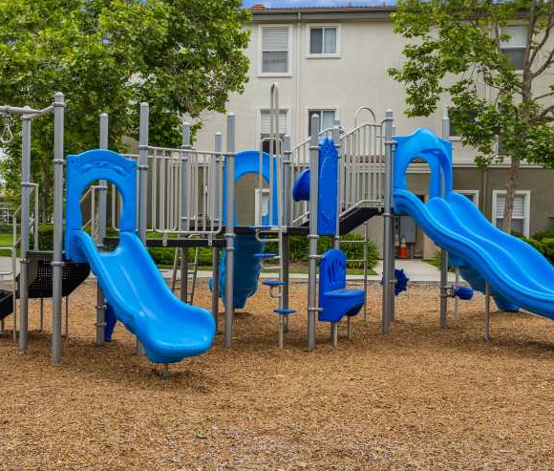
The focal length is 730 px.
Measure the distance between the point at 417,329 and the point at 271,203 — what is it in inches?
124

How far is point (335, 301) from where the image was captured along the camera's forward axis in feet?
29.8

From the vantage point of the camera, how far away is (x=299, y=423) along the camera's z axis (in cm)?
551

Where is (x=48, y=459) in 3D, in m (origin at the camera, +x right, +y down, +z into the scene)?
(-1.41, 1.38, 4.43)

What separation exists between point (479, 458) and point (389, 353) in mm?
4071

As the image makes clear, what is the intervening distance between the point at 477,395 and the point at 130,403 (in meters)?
3.05

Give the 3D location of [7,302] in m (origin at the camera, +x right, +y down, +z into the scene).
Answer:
(-3.34, 0.83, 8.84)

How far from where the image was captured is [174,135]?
20.1 m

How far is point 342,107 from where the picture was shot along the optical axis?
2472cm

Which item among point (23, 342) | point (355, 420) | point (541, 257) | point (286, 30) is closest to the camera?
point (355, 420)

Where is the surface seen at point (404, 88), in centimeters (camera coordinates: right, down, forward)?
(424, -492, 2473)

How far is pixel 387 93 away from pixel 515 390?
18934mm

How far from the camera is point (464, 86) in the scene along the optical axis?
22278mm

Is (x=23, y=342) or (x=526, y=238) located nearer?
(x=23, y=342)

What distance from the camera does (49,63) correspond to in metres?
17.6

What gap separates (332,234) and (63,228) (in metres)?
3.39

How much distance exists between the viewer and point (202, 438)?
16.5 feet

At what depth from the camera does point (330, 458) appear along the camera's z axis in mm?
4722

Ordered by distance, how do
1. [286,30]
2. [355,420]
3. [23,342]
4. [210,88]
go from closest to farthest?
[355,420], [23,342], [210,88], [286,30]

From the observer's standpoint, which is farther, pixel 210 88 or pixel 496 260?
pixel 210 88

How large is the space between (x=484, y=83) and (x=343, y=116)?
459cm

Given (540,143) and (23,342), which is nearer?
(23,342)

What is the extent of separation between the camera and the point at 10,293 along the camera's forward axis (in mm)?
9140
